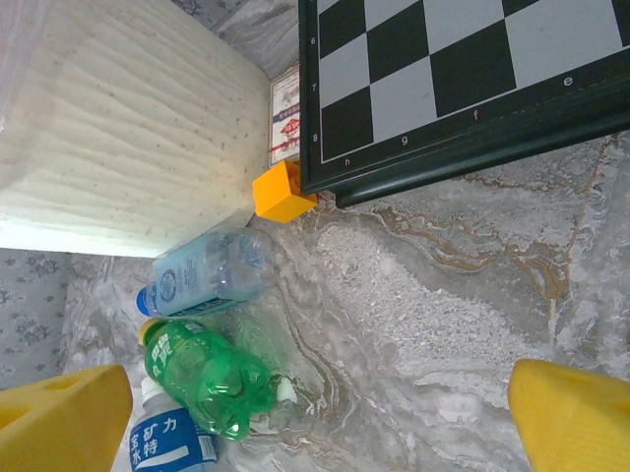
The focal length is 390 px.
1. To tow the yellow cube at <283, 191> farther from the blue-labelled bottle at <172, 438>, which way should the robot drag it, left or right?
right
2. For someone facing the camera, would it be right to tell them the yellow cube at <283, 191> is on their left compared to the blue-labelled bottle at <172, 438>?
yes
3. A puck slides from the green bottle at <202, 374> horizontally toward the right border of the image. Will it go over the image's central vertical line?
yes
